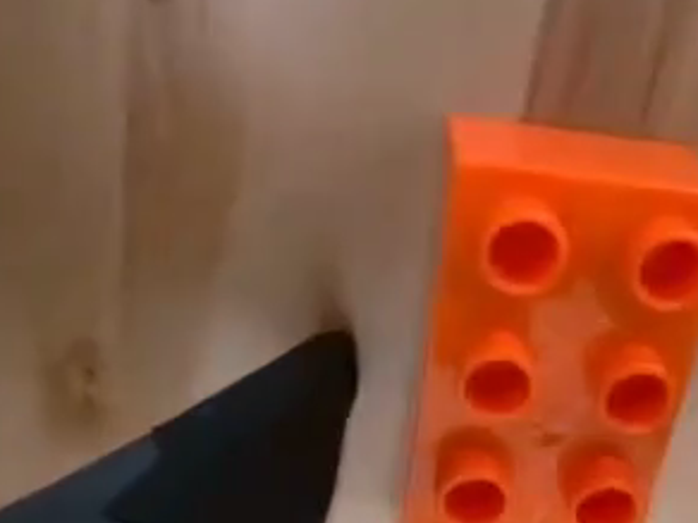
Question: What's the additional depth of pixel (x=398, y=466) compared with pixel (x=147, y=103)?
Answer: Something like 0.8 inches.

Question: Depth of pixel (x=548, y=390) from the viewer?
Answer: It's 3.4 inches away.

Question: hey which is further back, pixel (x=510, y=182) or pixel (x=173, y=228)
Answer: Looks like pixel (x=173, y=228).

